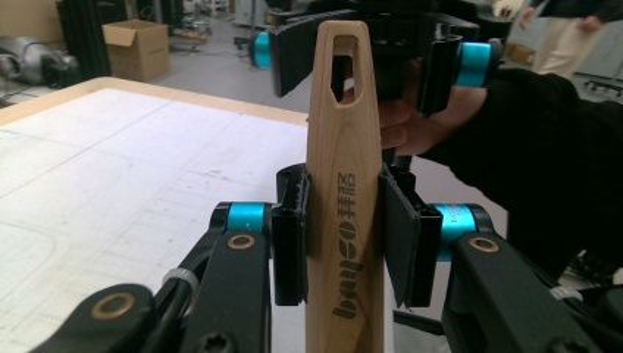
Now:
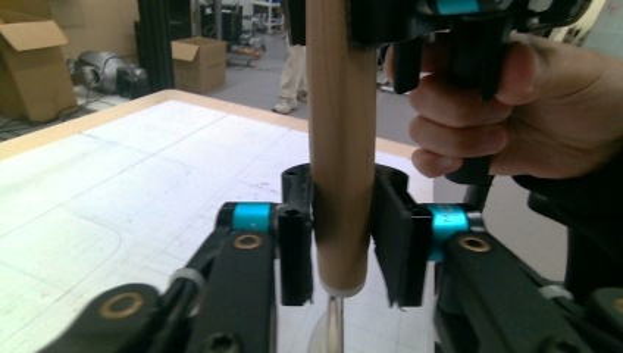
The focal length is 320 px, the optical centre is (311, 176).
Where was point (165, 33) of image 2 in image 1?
[94, 15]
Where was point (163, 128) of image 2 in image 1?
[99, 119]
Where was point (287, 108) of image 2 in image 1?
[236, 92]
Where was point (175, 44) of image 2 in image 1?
[108, 28]
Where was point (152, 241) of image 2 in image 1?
[92, 242]
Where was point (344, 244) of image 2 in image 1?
moved
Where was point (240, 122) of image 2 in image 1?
[185, 109]
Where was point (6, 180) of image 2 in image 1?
out of view
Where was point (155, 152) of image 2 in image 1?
[90, 145]
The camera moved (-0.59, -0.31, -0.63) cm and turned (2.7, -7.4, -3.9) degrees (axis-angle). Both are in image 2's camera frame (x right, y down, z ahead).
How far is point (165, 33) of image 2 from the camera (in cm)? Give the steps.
Match in image 1: (94, 15)
Lens distortion: small
Corrected for the turn = (94, 15) rotated by (-2.7, 7.4, 3.9) degrees = (163, 32)
Shift in x = 163 − 165 = -2 px, too small to triangulate
Depth ≈ 127.3 cm
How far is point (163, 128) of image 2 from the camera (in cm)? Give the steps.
Match in image 1: (99, 119)
Lens distortion: small
Corrected for the turn = (99, 119) rotated by (-2.7, 7.4, 3.9) degrees = (159, 126)
Shift in x = 159 − 163 = -4 px, too small to triangulate
Depth ≈ 50.6 cm
